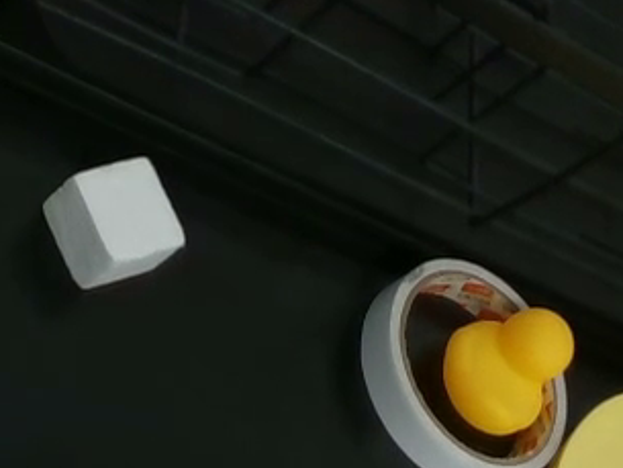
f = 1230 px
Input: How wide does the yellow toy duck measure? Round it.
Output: 5 cm
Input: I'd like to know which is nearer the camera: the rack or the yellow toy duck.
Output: The yellow toy duck
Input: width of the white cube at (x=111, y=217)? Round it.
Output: 4 cm
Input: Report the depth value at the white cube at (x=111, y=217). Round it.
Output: 43 cm
